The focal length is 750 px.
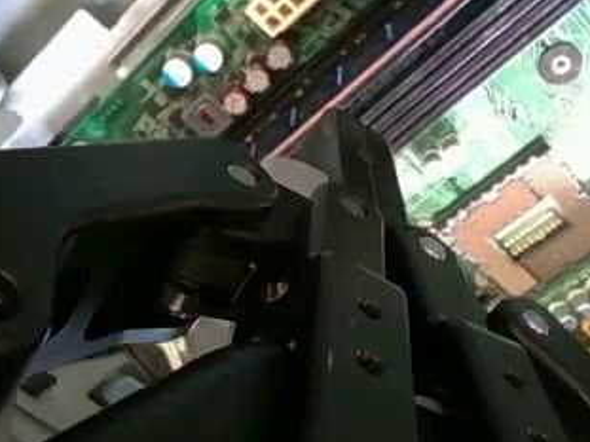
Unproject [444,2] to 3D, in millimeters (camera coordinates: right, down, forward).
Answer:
(33, -47, 159)

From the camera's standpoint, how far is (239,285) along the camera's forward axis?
112mm

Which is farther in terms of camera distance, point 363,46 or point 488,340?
point 363,46

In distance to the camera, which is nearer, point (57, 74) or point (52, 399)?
point (57, 74)

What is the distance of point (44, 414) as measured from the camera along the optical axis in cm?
29.7

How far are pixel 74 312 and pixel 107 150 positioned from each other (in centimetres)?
2.2

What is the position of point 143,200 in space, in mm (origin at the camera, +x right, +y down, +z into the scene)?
(-19, -3, 95)

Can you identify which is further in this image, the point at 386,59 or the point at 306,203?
the point at 386,59

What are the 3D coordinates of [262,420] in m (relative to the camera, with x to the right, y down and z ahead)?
(-0.003, 0.021, 0.079)

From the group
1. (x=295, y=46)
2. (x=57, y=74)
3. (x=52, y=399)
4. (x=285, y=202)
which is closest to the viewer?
(x=285, y=202)

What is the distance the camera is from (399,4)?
0.598ft

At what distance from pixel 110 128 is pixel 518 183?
0.121 metres

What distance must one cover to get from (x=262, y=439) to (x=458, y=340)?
3.2cm

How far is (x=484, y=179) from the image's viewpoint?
22.2 centimetres

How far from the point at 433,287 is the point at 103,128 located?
0.136 meters

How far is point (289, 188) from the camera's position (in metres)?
0.126

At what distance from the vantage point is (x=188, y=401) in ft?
0.251

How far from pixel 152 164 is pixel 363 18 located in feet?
0.346

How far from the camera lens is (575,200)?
0.729ft

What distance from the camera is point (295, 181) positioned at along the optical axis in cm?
13.0

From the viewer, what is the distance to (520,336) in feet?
0.368

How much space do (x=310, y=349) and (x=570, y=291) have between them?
181 mm

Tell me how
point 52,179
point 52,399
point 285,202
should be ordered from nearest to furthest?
point 52,179 → point 285,202 → point 52,399
